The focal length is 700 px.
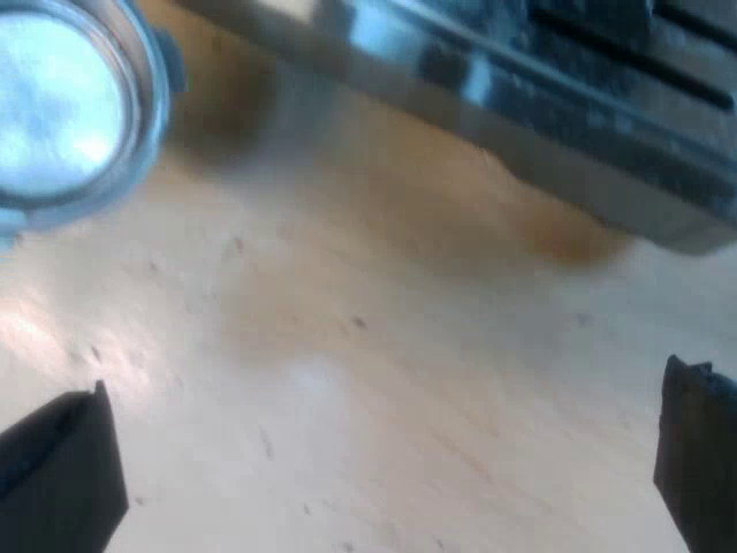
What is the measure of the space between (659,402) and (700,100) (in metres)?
0.120

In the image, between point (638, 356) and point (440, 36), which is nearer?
point (440, 36)

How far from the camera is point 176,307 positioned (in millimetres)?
260

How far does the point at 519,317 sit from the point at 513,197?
0.045m

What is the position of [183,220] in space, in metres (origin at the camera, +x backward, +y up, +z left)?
(-0.257, 0.025, 0.071)

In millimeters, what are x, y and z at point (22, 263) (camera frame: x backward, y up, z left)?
(-256, 9, 128)

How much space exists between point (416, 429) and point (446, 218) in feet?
0.265

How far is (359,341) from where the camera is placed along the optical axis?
0.264m

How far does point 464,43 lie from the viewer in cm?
20.0

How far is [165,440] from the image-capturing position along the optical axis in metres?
0.264

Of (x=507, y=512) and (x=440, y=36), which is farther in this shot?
(x=507, y=512)

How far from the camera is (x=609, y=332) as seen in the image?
0.268 m

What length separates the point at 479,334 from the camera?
10.45 inches

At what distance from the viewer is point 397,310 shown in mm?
263

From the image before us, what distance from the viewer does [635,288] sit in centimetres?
26.7

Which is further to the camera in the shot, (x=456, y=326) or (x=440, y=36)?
(x=456, y=326)

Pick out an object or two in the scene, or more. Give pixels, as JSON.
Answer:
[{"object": "coffee machine", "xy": [553, 103]}, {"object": "metal basket", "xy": [58, 103]}]

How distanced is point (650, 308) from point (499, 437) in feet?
0.246
